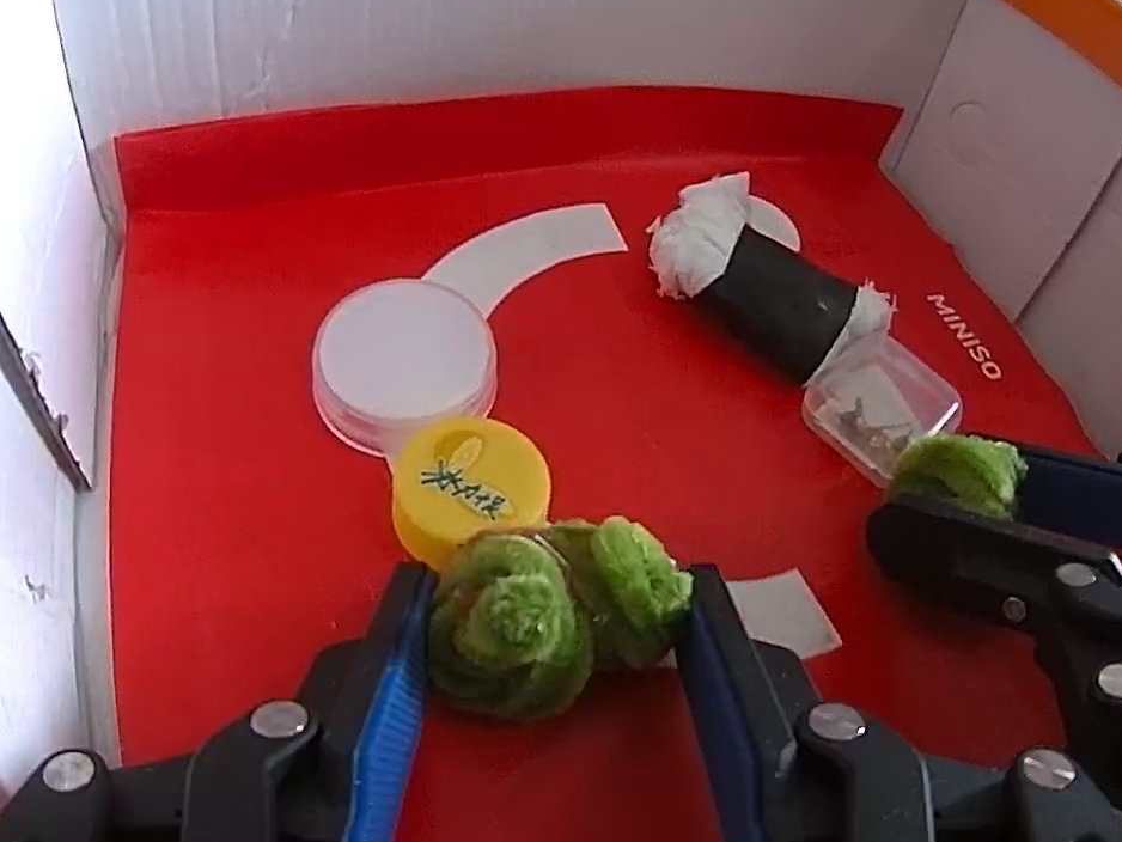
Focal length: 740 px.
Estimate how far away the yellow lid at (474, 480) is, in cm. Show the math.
Actual size ≈ 3.0 cm
Edges: (392, 518), (540, 450)
Apparent size = √((540 - 392)² + (518 - 450)²) = 163 px
Depth = focal length · actual size / apparent size = 740 · 3.0 / 163 = 13.6 cm
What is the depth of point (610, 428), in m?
0.158
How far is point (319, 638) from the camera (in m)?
0.119
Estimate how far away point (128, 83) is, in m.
0.147
